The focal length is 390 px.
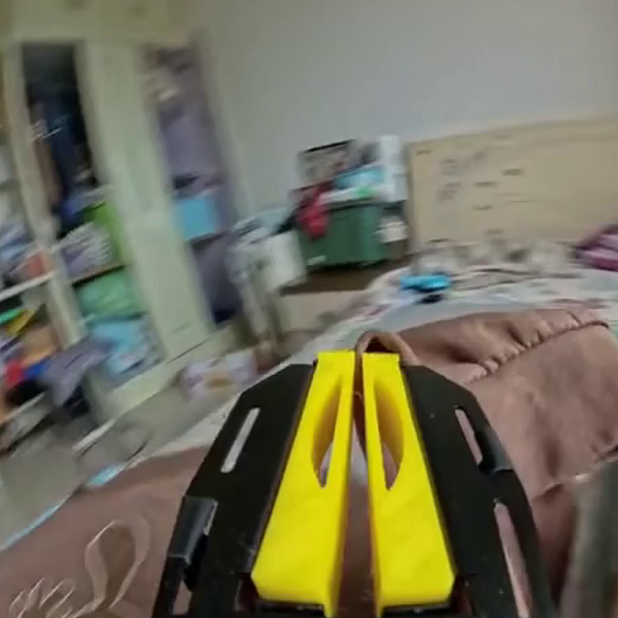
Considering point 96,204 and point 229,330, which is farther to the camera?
point 229,330

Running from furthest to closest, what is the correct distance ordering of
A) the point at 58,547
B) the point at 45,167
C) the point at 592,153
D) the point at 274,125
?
the point at 274,125 > the point at 45,167 > the point at 592,153 > the point at 58,547

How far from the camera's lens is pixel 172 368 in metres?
2.854

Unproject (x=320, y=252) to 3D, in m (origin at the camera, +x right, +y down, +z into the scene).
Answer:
(0.068, -0.345, 2.354)

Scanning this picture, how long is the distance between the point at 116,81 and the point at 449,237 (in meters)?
2.582

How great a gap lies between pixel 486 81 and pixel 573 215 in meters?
0.899

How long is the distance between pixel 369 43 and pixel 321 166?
0.883 meters

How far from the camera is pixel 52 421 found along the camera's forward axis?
2.548 metres

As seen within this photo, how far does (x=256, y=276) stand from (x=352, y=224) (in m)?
0.678

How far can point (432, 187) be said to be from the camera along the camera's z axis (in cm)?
214.6

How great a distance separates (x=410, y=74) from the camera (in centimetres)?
210.0

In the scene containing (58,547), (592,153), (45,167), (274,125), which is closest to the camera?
(58,547)

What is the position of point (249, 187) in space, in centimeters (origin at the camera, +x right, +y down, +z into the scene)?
(-48.0, -96.6, 304.8)

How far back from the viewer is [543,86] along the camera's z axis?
1697mm

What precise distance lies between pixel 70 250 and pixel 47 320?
47.9cm

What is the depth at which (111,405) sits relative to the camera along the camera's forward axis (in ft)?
7.930

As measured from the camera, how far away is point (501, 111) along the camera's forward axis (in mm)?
1870

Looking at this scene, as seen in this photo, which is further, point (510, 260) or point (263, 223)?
point (263, 223)

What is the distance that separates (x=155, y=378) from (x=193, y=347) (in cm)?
40.7

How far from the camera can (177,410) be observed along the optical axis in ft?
7.647

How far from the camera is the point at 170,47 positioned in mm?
2801

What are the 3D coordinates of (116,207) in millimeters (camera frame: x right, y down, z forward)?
(-1334, -728, 2524)

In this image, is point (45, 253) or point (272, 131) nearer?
point (45, 253)
